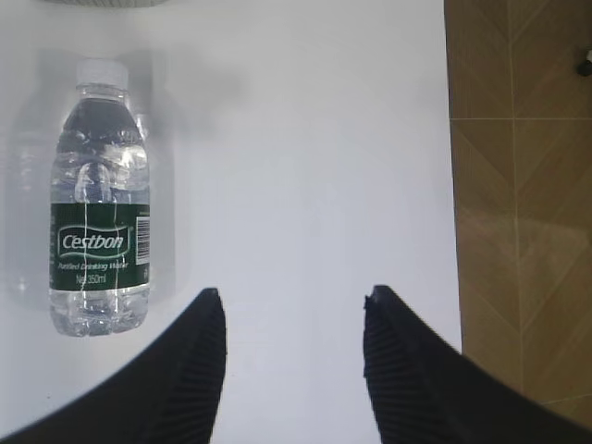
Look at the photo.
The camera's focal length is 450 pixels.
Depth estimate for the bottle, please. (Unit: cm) Close to 28.2 centimetres.
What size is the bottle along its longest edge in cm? around 17.6 centimetres
